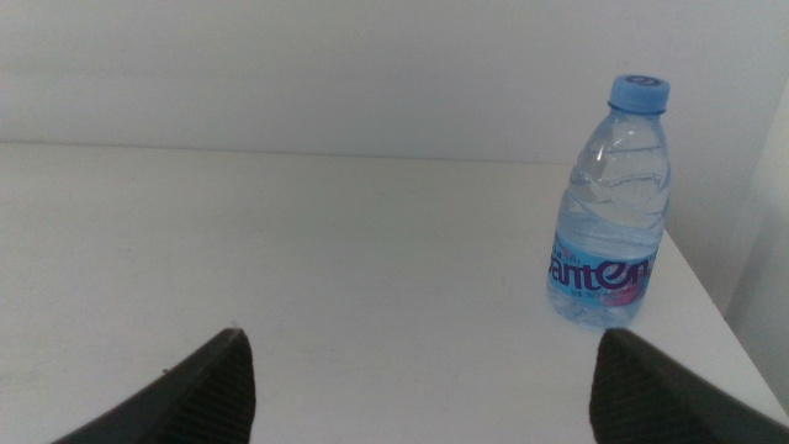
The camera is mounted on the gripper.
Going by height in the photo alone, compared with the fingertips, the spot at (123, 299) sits higher.
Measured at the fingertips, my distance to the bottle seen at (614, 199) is 266mm.
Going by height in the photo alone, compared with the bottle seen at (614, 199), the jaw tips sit lower.
